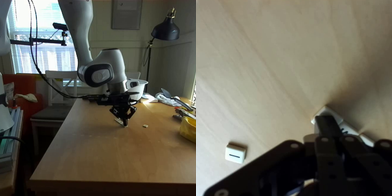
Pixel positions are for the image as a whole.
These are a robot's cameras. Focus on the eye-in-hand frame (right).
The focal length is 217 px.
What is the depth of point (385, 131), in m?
0.171
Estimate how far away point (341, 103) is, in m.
0.163
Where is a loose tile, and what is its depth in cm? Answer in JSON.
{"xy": [235, 153], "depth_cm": 20.6}
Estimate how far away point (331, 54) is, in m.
0.144
